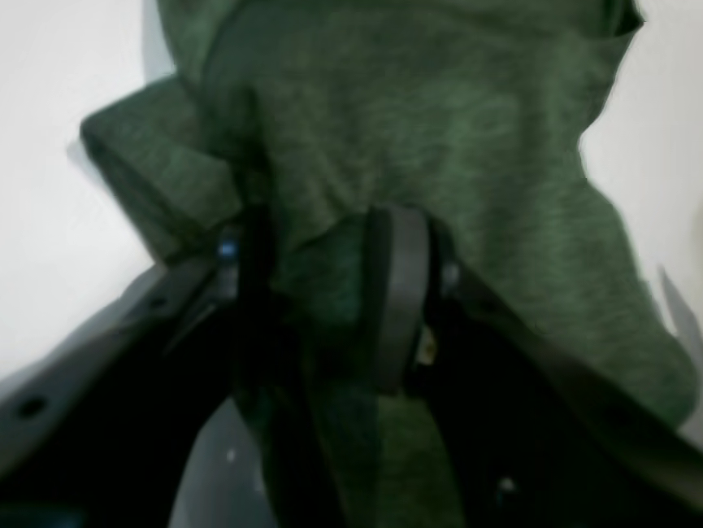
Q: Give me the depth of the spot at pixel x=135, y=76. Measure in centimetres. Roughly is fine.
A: around 12 centimetres
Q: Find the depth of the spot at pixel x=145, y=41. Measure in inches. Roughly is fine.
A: around 5 inches
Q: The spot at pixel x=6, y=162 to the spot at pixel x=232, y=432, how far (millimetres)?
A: around 89 millimetres
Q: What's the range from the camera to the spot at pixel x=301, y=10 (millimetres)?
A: around 128 millimetres
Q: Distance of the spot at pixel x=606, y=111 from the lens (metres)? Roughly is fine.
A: around 0.25 metres
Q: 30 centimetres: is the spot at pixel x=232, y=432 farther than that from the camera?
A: no
